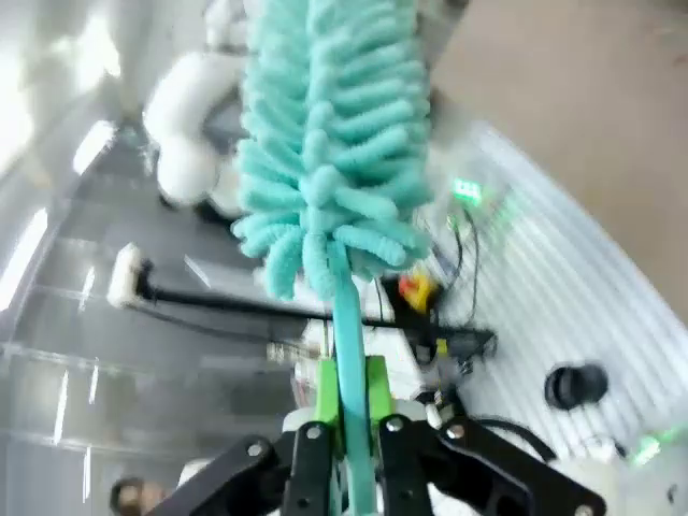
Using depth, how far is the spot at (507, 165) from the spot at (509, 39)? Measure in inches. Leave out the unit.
12.7
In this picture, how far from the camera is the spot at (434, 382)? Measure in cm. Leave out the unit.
76.0
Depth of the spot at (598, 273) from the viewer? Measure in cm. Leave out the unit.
49.3
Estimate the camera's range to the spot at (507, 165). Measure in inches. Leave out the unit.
28.2
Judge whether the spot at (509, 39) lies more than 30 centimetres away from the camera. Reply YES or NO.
YES
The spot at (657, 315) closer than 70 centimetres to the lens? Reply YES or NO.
YES
